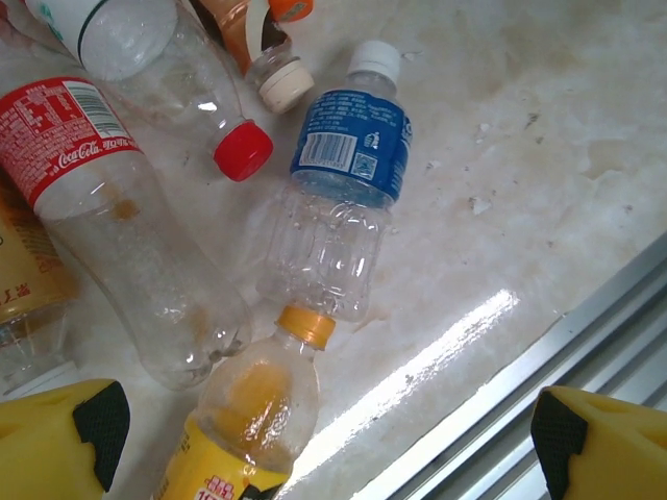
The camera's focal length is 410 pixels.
Input: What's the camera's distance to pixel (330, 436)?
A. 0.12 meters
B. 0.26 meters
C. 0.05 meters
D. 0.57 meters
Output: B
Input: Is pixel (45, 394) further back in the scene than pixel (303, 157)?
A. Yes
B. No
Output: B
Input: Which object has the greater depth, pixel (539, 219) or pixel (194, 126)?
A. pixel (194, 126)
B. pixel (539, 219)
Output: B
Input: Straight-line distance, pixel (45, 394) to pixel (330, 436)?
A. 0.21 meters
B. 0.10 meters
Output: A
Input: Find the depth of pixel (46, 20).
A. 0.30 meters
B. 0.44 meters
C. 0.64 meters
D. 0.21 meters
Output: D
Input: In this picture, how far from the camera is pixel (190, 161)?
A. 0.26 meters
B. 0.47 meters
Output: A
Input: In the actual world, pixel (190, 161) is how far from pixel (46, 20)?
A. 0.10 meters
B. 0.21 meters
C. 0.90 meters
D. 0.43 meters
Output: A
